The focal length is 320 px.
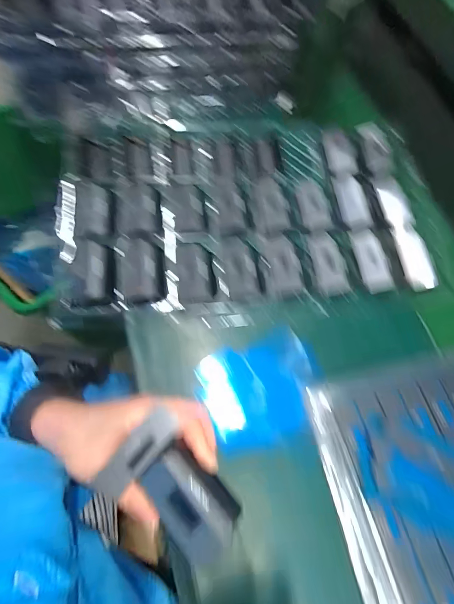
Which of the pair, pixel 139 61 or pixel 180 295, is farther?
pixel 139 61

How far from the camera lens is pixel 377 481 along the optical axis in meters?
0.312

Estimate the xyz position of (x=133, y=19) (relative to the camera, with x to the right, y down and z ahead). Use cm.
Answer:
(-11.5, -34.8, 39.5)

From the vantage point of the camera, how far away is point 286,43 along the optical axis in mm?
452

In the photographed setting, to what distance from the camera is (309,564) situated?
349 millimetres

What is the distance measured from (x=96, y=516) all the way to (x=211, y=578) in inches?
5.94

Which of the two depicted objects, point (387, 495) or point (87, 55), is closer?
point (387, 495)

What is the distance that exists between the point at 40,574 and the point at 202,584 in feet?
0.665

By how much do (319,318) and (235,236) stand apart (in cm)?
14.5

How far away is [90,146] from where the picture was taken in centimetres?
46.5

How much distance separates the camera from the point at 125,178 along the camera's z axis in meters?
0.429

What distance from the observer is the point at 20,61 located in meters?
0.419

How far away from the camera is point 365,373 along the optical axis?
1.213ft

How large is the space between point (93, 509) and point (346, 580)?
0.290 metres

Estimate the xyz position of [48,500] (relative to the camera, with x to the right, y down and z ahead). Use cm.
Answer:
(-13.6, 15.2, 24.7)

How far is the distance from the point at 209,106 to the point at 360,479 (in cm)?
53.6

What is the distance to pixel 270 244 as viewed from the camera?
401 mm

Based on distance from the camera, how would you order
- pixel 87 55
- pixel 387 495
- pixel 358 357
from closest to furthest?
pixel 387 495
pixel 358 357
pixel 87 55

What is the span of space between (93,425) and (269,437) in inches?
7.38

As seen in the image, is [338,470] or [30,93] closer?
[338,470]

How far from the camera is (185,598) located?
0.331m

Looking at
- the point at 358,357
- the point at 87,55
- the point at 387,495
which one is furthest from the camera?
the point at 87,55

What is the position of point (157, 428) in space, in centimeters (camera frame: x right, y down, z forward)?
(-5.2, 9.5, 24.3)
